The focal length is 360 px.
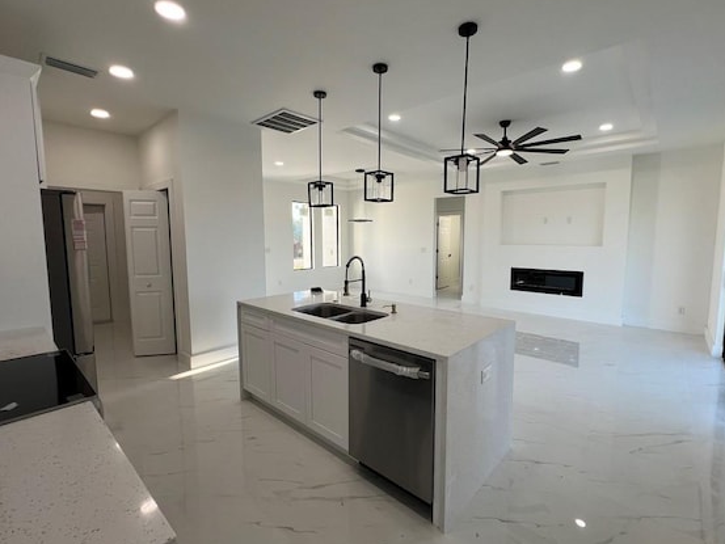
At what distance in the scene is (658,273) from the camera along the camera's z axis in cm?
524

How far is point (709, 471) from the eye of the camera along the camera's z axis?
2136 mm

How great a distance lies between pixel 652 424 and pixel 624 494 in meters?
1.02

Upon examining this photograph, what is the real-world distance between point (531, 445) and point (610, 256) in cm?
443

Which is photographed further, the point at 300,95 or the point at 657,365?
the point at 657,365

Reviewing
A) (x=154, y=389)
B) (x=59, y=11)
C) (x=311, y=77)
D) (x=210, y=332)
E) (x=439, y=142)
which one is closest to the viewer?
(x=59, y=11)

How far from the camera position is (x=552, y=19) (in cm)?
203

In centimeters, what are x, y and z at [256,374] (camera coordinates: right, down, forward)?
(-88, 85, 302)

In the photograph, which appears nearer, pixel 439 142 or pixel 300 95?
pixel 300 95

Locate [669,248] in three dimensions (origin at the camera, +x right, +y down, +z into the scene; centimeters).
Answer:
(461, -35, 512)

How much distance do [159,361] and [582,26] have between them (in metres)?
4.95

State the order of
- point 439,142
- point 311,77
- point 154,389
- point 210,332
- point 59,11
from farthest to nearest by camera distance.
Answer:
point 439,142, point 210,332, point 154,389, point 311,77, point 59,11

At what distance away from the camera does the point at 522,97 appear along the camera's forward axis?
11.4 ft

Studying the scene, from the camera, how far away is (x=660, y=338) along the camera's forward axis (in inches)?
188

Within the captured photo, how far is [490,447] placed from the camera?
85.4 inches

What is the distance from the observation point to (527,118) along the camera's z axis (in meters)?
4.09

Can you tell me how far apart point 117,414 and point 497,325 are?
3071 millimetres

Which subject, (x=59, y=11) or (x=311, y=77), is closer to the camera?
(x=59, y=11)

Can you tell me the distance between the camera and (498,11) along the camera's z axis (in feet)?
6.50

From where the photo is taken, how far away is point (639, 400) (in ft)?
9.96

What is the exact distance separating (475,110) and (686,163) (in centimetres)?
355

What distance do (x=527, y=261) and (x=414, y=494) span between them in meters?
5.53

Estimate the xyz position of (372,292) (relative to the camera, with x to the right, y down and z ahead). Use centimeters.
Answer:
(28, 50, 862)
